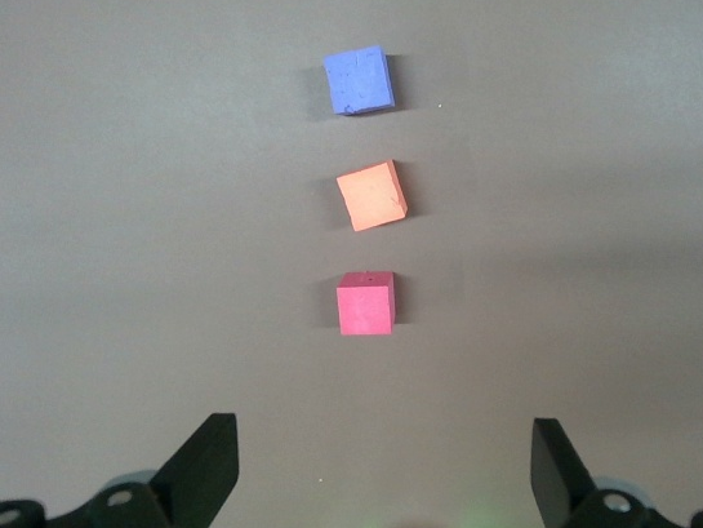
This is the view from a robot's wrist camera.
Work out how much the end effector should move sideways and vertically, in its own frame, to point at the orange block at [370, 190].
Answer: In the end effector's frame, pointing the fingers straight at the orange block at [370, 190] calls for a shift of 4.0 cm left and 10.1 cm up.
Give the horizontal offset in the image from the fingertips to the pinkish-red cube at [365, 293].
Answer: Roughly 4.9 cm left for the pinkish-red cube at [365, 293].
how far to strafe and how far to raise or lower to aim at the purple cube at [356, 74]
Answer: Roughly 5.3 cm left and 22.0 cm up.
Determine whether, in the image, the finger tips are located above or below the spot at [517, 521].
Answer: In the image, the finger tips are above the spot at [517, 521].
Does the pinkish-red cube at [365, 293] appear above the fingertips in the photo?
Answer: Yes.
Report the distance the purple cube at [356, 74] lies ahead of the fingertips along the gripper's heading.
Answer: 37.4 cm from the fingertips.
